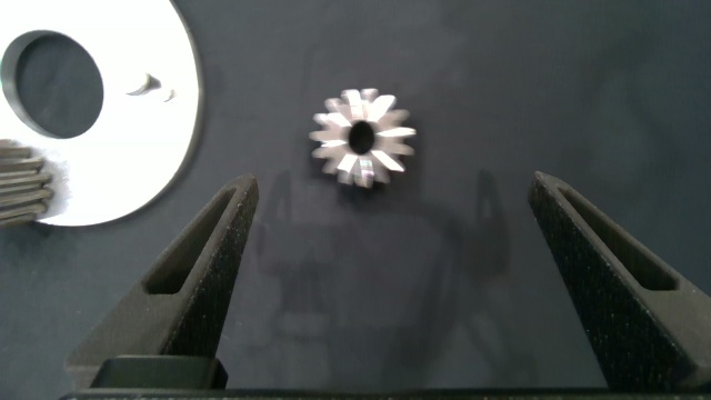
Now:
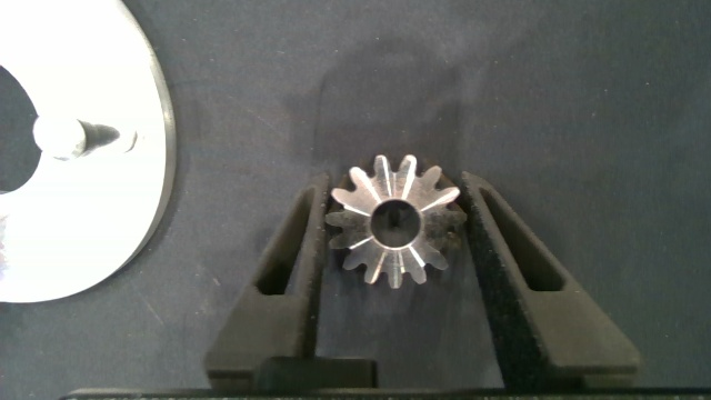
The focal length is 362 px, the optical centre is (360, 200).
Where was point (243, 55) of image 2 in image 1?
[253, 31]
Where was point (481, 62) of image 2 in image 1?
[422, 31]
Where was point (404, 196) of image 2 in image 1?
[370, 116]
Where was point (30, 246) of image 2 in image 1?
[89, 179]
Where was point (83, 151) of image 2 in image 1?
[144, 90]
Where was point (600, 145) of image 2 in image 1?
[511, 87]
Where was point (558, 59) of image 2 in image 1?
[475, 27]
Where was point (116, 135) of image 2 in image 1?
[160, 85]
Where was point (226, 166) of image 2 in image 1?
[239, 113]
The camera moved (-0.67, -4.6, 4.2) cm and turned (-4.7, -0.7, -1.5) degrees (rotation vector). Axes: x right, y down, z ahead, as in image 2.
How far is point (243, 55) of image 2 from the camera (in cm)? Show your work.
Match in image 1: (253, 31)
Lens distortion: small
Without the rotation = (253, 31) rotated by (4.7, 0.7, 1.5) degrees = (258, -9)
Parallax in y = -9 - 55 = -64 px
Pixels from centre = -9 - 200 = -209 px
Depth = (focal length * move down - pixels from centre * move ahead) / parallax = (362 * (-4.6) - (-209) * 4.2) / (-64) = (-1665.2 - (-877.8)) / (-64) = -787.4 / (-64) = 12.3 cm
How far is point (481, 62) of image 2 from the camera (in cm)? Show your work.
Match in image 1: (422, 31)
Lens distortion: small
Without the rotation = (422, 31) rotated by (4.7, 0.7, 1.5) degrees = (434, -5)
Parallax in y = -5 - 62 = -67 px
Pixels from centre = -5 - 200 = -205 px
Depth = (focal length * move down - pixels from centre * move ahead) / parallax = (362 * (-4.6) - (-205) * 4.2) / (-67) = (-1665.2 - (-861)) / (-67) = -804.2 / (-67) = 12.0 cm
